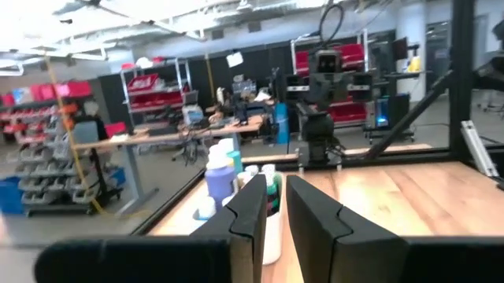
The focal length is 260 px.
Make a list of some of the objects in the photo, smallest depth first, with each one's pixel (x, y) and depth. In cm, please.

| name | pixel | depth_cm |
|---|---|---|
| white plastic container | [272, 252] | 38.4 |
| purple bottle | [220, 178] | 40.4 |
| wooden desk | [450, 198] | 50.2 |
| wooden desk | [255, 123] | 224.9 |
| red storage bin | [62, 90] | 245.4 |
| red storage bin | [47, 92] | 251.3 |
| red storage bin | [75, 88] | 255.6 |
| red storage bin | [111, 130] | 260.9 |
| blue storage bin | [119, 174] | 325.1 |
| computer monitor | [399, 46] | 364.0 |
| computer monitor | [190, 97] | 443.4 |

